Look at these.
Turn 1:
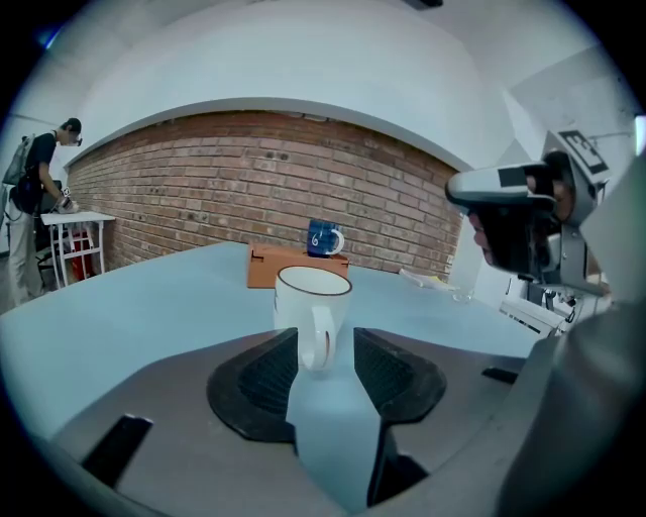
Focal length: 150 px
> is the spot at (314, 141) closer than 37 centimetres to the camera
no
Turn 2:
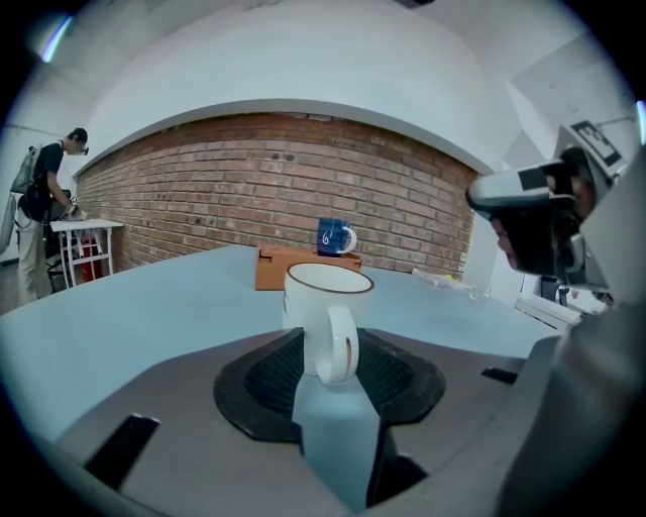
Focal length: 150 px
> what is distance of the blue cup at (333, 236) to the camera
The blue cup at (333, 236) is at a depth of 33.4 centimetres.
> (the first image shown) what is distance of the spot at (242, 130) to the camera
The spot at (242, 130) sits 57.5 centimetres from the camera.
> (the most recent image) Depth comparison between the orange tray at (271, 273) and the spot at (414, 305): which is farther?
Comparing the spot at (414, 305) and the orange tray at (271, 273), the more distant object is the spot at (414, 305).
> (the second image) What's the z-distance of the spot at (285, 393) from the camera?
From where the picture was taken, the spot at (285, 393) is about 7.0 centimetres away.
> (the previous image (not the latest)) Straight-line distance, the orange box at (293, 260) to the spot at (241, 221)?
The 3D distance between the orange box at (293, 260) and the spot at (241, 221) comes to 51.0 centimetres.
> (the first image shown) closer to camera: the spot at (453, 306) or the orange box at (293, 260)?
In the depth comparison of the spot at (453, 306) and the orange box at (293, 260), the closer one is the orange box at (293, 260).
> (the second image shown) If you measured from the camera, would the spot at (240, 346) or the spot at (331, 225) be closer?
Between the spot at (240, 346) and the spot at (331, 225), the lens is nearest to the spot at (240, 346).
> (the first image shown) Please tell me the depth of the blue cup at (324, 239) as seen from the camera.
The distance from the camera to the blue cup at (324, 239) is 35.4 centimetres.
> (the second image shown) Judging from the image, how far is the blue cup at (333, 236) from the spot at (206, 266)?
The vector from the blue cup at (333, 236) to the spot at (206, 266) has a length of 33.3 centimetres.
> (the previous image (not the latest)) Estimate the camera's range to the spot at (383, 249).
The distance from the camera to the spot at (383, 249) is 72.8 centimetres.
